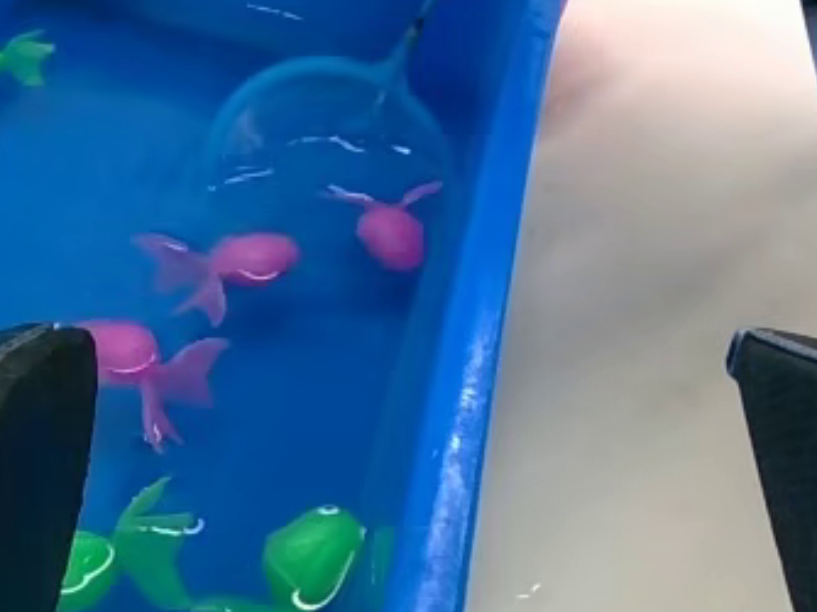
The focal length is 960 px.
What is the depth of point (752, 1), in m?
0.508
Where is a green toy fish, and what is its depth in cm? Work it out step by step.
Position in the image: (306, 556)
Edge pixels: (285, 603), (333, 506)
Apparent span = √((333 − 285)² + (603 − 506)²) = 108 px
True span ≈ 2.2 cm
Distance from the camera = focal length × true span ÷ apparent span = 960 × 2.2 ÷ 108 = 19.6 cm
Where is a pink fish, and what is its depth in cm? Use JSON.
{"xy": [253, 260], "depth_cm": 25.0}
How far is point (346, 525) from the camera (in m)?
0.197
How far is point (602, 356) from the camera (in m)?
0.282
